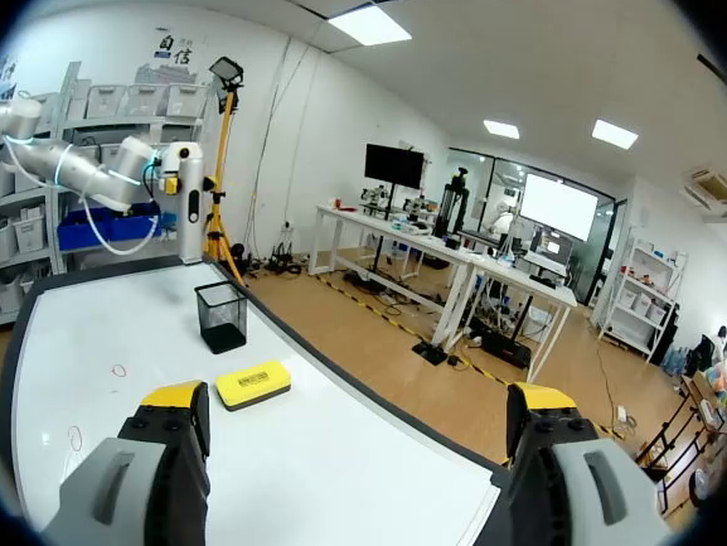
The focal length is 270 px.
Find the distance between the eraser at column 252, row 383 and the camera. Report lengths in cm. roughly 33 cm
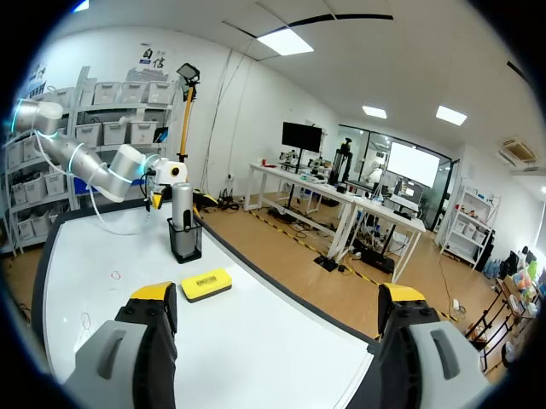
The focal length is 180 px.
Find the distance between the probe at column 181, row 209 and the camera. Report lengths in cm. roughly 37 cm
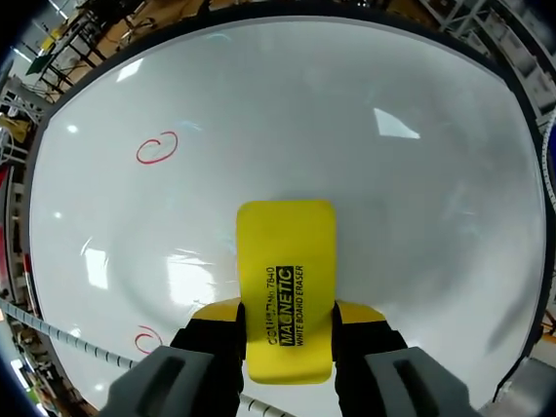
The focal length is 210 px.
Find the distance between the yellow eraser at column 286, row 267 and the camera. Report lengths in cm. roughly 9 cm
